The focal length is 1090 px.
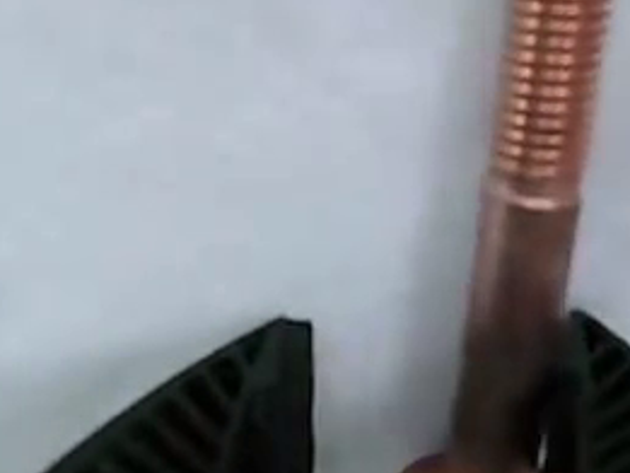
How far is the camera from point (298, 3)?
104mm

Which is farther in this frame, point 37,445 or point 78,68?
point 37,445

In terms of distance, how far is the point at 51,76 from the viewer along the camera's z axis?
4.28 inches

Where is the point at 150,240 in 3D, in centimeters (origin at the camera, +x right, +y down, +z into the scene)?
(-1.7, 0.0, 11.6)

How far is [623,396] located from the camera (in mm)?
108

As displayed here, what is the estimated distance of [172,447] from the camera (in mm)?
106

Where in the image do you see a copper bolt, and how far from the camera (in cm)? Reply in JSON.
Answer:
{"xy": [532, 182], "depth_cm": 10.7}

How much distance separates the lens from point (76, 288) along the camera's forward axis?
0.119 m

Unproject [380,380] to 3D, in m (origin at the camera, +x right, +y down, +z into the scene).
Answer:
(0.007, 0.016, 0.123)

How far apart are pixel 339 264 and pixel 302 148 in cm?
1.4

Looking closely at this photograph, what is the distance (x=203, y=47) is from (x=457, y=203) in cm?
3.1

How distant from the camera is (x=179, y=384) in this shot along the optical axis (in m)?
0.112

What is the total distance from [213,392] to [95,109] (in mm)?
31

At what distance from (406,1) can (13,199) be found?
0.045 m

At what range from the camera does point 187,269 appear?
0.386 ft

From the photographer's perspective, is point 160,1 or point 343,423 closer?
point 160,1

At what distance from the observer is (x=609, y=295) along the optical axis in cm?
11.7
